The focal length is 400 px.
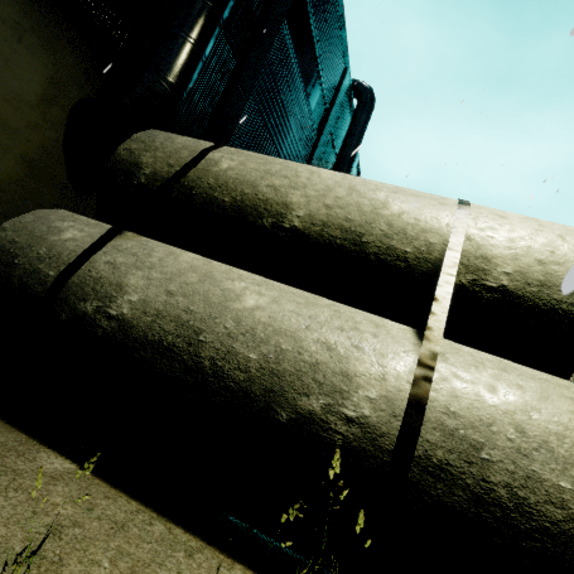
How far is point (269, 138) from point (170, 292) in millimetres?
11835

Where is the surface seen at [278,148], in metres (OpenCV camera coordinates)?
(-0.34, -5.34, 14.99)

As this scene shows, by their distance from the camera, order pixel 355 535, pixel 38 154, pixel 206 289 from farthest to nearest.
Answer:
pixel 38 154 → pixel 206 289 → pixel 355 535

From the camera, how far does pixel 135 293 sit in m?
3.49

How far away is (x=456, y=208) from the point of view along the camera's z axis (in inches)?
166

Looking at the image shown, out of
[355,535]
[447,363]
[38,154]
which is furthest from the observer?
[38,154]

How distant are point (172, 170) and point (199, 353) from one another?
2688 millimetres

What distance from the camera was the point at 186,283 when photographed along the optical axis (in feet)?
11.7

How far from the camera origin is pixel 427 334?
316 centimetres

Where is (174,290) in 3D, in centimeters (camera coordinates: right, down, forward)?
(-97, 2, 349)

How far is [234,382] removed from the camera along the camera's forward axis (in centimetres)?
304

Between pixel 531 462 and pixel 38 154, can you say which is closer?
pixel 531 462

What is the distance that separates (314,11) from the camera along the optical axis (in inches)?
554

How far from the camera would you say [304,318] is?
334cm

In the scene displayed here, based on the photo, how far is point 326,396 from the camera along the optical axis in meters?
2.90

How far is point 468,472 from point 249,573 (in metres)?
1.52

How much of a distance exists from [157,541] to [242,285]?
6.29 ft

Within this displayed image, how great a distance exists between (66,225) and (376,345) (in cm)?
337

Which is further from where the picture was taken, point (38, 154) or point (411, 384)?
point (38, 154)

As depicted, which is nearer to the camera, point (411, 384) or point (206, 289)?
point (411, 384)

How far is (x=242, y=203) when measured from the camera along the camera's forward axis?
451 centimetres

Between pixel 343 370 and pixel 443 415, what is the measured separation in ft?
2.32

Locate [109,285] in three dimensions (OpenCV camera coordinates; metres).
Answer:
(-1.57, -0.03, 3.55)
